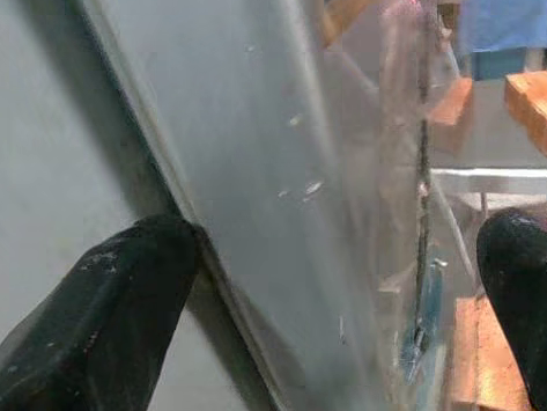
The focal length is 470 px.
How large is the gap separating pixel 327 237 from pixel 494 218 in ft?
0.109

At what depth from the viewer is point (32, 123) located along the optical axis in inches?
3.44

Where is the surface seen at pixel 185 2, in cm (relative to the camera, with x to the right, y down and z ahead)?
(-1.3, -3.0, 7.1)

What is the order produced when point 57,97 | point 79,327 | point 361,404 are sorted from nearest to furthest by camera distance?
point 79,327 → point 57,97 → point 361,404

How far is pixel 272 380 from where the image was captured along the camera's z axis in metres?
0.117

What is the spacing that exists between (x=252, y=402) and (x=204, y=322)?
0.113 feet

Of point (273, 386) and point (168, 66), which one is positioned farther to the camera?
point (273, 386)

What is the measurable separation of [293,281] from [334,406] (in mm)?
43

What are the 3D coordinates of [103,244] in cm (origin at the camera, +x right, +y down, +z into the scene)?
(-2.8, 0.7, 8.0)

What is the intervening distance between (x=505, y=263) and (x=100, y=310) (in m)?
0.069

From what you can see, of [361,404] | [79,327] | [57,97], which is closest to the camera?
[79,327]

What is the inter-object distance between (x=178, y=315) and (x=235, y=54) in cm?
4.9

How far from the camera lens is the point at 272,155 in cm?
8.1

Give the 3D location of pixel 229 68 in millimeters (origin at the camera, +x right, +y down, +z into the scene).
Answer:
(-7, -21, 75)

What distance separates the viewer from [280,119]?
0.078 m

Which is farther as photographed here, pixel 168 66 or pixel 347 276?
pixel 347 276

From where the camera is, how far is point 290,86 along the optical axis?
0.076m

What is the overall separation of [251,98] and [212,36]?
0.036 ft

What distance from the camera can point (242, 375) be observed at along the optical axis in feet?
0.404

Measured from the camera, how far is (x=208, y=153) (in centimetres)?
8.3

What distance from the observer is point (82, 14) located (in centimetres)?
7.6

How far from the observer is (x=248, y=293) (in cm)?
10.0

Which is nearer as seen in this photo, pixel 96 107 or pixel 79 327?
pixel 79 327
